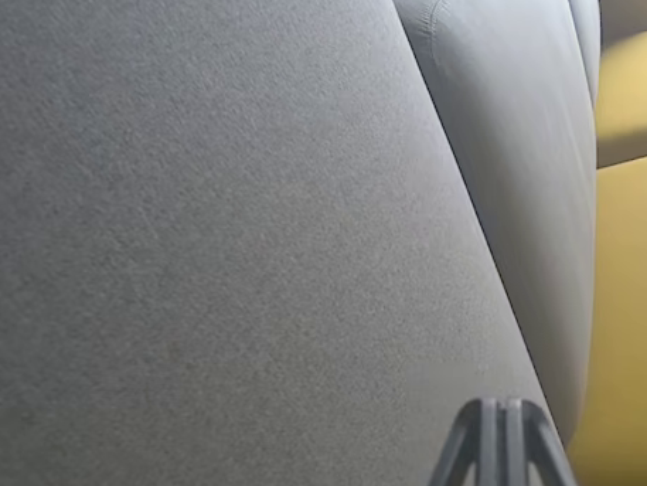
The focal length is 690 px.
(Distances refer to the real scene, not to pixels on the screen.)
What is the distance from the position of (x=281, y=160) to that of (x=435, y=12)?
1.531 feet

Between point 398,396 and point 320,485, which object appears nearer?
point 320,485

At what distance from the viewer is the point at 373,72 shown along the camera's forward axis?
1.206ft

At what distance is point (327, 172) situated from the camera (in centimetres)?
29.4

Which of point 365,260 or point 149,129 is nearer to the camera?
point 149,129

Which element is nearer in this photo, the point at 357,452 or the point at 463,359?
the point at 357,452

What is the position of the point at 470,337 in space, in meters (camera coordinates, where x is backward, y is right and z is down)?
(-0.384, 0.082, 0.052)

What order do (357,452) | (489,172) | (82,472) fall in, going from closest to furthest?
(82,472) → (357,452) → (489,172)

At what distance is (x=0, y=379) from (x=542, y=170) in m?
0.718

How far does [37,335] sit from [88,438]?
0.087ft

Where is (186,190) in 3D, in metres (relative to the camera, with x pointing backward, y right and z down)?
(-0.221, -0.038, -0.014)

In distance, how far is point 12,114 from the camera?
181 mm

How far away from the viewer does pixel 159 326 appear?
199 millimetres

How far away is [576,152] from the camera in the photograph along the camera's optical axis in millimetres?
1051

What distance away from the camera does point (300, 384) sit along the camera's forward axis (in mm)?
241

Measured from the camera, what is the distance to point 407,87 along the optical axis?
418 mm

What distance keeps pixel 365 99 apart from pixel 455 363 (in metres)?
0.138

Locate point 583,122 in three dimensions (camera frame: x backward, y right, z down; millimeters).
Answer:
(-1290, 489, -236)

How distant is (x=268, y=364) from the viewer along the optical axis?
22.9 cm

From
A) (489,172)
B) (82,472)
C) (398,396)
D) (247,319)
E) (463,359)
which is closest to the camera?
(82,472)

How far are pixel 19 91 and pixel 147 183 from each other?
1.48 inches

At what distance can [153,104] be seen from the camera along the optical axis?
219 millimetres

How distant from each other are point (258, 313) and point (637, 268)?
1122 millimetres
